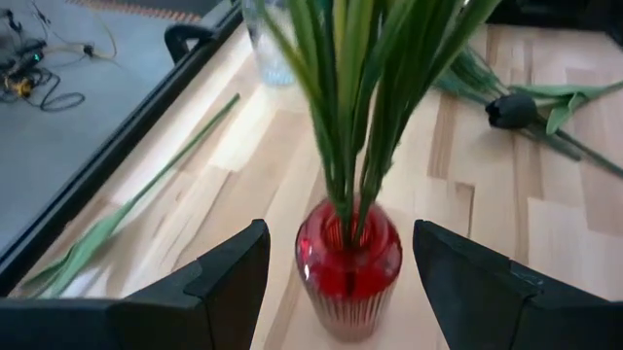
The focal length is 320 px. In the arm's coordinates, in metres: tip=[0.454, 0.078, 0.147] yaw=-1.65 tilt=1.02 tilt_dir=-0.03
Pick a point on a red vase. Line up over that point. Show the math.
Red vase: pixel (348, 273)
Going straight down, the gripper lands at: (344, 260)
Error right in the image ≈ 0.001 m
Error up in the image ≈ -0.003 m
Image right, in the arm's axes = (cos(yaw), sin(yaw)) = (cos(-1.65), sin(-1.65)) = (-0.079, -0.997)
Image up, in the arm's axes = (-sin(yaw), cos(yaw)) = (0.997, -0.079)
Move = error right × image right + error up × image up = 0.001 × (-0.079, -0.997) + (-0.003) × (0.997, -0.079) = (-0.003, -0.001) m
Goal = tip + move = (0.454, 0.078) + (-0.003, -0.001) = (0.451, 0.077) m
Length of the move = √((-0.003)² + (-0.001)²) = 0.003 m
Lined up to begin with (within 0.02 m)? 0.003 < 0.02, so yes
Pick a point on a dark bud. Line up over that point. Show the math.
Dark bud: pixel (511, 111)
Going straight down, the gripper lands at: (344, 260)
Error right in the image ≈ 0.163 m
Error up in the image ≈ 0.175 m
Image right, in the arm's axes = (cos(yaw), sin(yaw)) = (cos(-1.65), sin(-1.65)) = (-0.079, -0.997)
Image up, in the arm's axes = (-sin(yaw), cos(yaw)) = (0.997, -0.079)
Move = error right × image right + error up × image up = 0.163 × (-0.079, -0.997) + 0.175 × (0.997, -0.079) = (0.162, -0.176) m
Goal = tip + move = (0.454, 0.078) + (0.162, -0.176) = (0.616, -0.098) m
Length of the move = √(0.162² + (-0.176)²) = 0.239 m
Lined up to begin with (within 0.02 m)? 0.239 ≥ 0.02, so no
